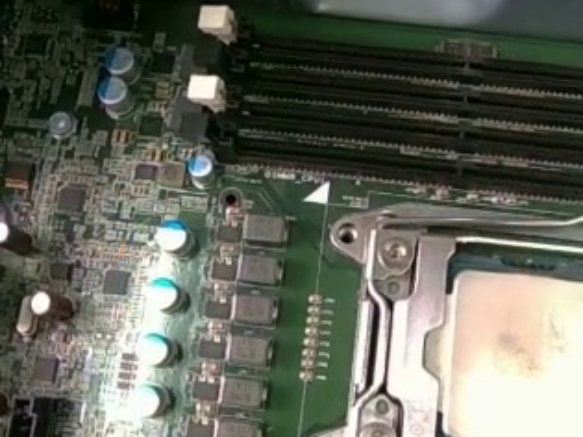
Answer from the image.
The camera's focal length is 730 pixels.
Input: What's the distance to the spot at (452, 247) from the camera position in inches? A rough figure will do.
Output: 7 inches.
Input: What's the distance to the spot at (150, 260) from the camera position in inches? A rough figure will do.
Output: 8 inches.
Input: What's the distance to the spot at (17, 10) from the camera position in inches? A rough figure will do.
Output: 8 inches.
Input: What's the distance to the spot at (235, 412) from the camera position in inches? A rough figure will do.
Output: 7 inches.
Input: What's the distance to the spot at (265, 224) from the camera position in inches? A rough figure will do.
Output: 7 inches.
Input: What's the distance to the spot at (223, 41) from the camera position in inches? A rough figure will do.
Output: 8 inches.
Input: distance camera the spot at (569, 426)
[inches] A rough figure will do.
Output: 7 inches.
